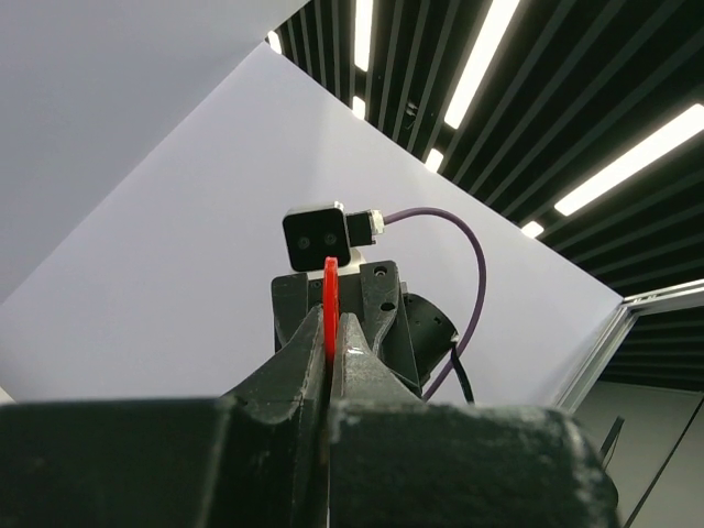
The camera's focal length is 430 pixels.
Camera-to-spot at pixel (682, 477) range (feet)?
10.2
What's the camera depth reading for the spot at pixel (525, 245) (feet)?
3.1
From this vantage point, how far off is the spot at pixel (516, 22) (feet)?
7.3
